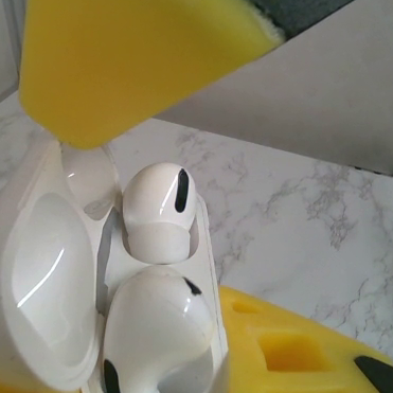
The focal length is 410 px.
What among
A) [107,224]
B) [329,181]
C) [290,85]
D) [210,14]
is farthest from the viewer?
[290,85]

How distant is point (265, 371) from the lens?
0.189 ft

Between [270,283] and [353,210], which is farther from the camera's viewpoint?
[353,210]

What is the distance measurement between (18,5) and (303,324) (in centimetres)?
82.1

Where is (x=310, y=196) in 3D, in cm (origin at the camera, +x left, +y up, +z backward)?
(-16.3, 0.1, -61.4)

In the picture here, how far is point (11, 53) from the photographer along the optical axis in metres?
0.77

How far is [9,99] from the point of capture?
729mm

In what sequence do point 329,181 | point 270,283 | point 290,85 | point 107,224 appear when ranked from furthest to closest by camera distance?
point 290,85 > point 329,181 > point 270,283 > point 107,224

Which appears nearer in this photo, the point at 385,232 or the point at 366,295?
the point at 366,295

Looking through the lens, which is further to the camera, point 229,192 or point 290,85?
point 290,85

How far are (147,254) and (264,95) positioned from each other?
68.0cm

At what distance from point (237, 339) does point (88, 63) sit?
0.151 feet

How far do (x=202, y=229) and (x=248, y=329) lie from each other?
1.9 cm

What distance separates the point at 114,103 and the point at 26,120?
2.293ft

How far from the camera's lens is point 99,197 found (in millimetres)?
78

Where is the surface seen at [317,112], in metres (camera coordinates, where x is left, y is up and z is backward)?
(-0.199, 0.140, -0.708)

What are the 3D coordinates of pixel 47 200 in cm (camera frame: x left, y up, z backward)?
(2.2, -0.1, -5.9)

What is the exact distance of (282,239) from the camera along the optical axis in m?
0.55

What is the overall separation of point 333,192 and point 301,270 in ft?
0.54

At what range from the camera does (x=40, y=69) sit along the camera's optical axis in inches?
2.35

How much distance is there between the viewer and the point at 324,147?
74.6cm

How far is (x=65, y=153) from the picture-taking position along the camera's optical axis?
0.07 m

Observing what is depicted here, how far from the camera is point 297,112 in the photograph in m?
0.72
